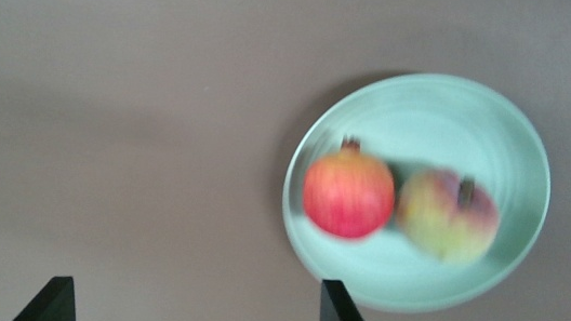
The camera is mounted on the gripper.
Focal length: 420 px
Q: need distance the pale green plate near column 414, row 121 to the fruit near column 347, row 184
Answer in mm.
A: 98 mm.
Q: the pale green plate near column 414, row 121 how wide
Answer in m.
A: 0.227 m.
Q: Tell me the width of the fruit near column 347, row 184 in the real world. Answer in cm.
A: 7.3 cm.
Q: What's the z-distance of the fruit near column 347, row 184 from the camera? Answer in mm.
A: 327 mm.
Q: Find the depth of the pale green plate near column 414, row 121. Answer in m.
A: 0.371 m.
